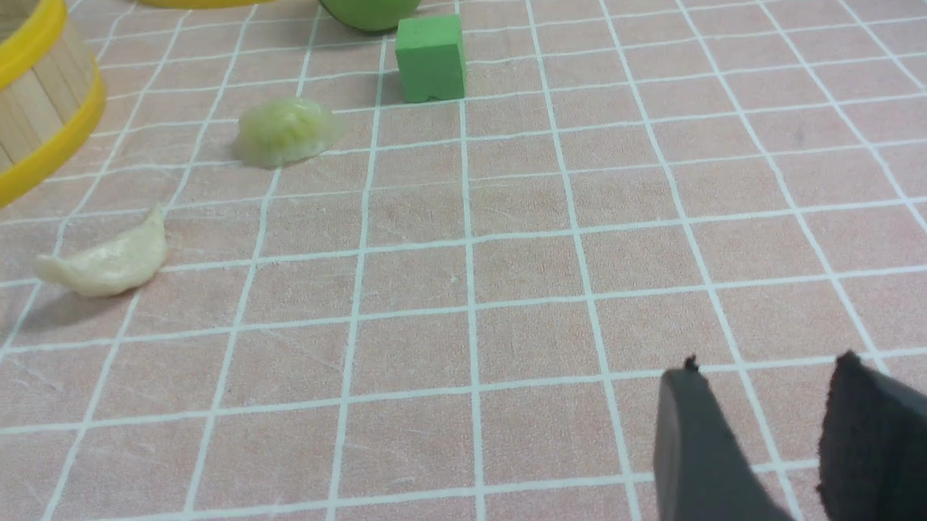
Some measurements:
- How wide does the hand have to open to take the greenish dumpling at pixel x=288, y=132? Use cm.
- 3.3 cm
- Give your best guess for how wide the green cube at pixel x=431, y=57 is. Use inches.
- 1.4 in
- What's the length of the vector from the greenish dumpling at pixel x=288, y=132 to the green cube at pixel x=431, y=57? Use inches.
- 3.4 in
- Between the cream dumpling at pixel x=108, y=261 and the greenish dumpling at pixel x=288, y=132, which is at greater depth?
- the greenish dumpling
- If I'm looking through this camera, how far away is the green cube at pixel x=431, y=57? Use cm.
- 38.9 cm
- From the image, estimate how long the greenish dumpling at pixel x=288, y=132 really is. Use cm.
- 5.7 cm
